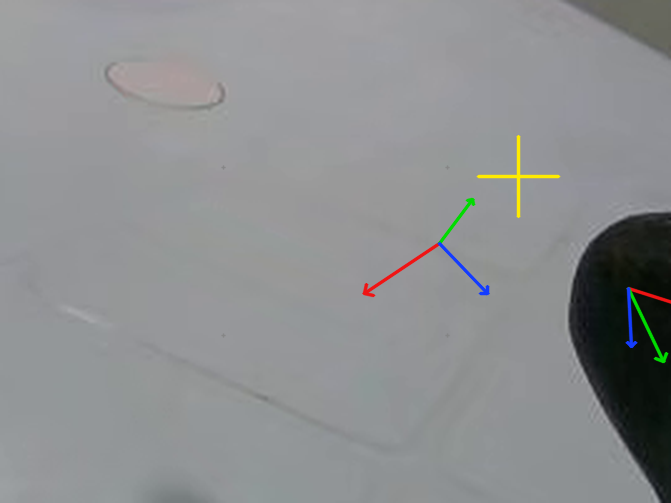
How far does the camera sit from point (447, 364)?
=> 28.9 cm.
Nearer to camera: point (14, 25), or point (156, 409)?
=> Point (156, 409).
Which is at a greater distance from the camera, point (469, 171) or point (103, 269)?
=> Point (469, 171).
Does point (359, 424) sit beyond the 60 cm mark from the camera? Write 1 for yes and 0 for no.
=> 0
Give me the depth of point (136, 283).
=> 27.7 cm.
